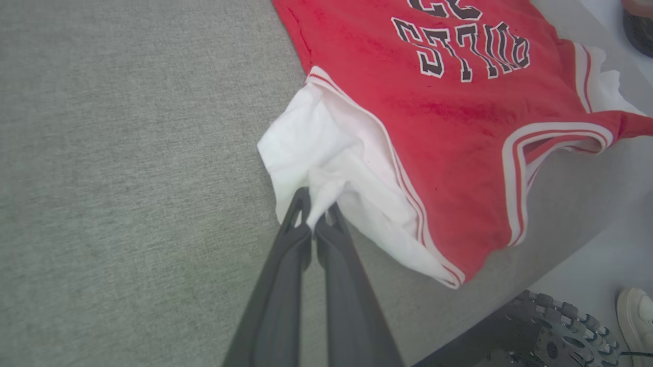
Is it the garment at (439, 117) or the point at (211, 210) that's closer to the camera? The point at (211, 210) is closer.
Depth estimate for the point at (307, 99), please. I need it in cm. Looks like 16.1 centimetres.
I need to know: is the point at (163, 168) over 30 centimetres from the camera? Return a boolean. false
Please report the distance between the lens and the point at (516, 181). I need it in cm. The depth is 18.5 centimetres.
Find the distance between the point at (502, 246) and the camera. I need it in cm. Close to 18.0 centimetres.
